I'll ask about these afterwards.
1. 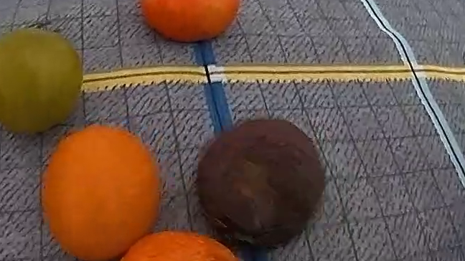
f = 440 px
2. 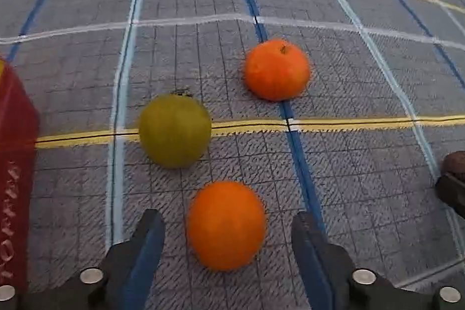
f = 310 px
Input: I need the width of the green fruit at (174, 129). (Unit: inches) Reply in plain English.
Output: Side to side, the width of the green fruit at (174, 129) is about 1.4 in.
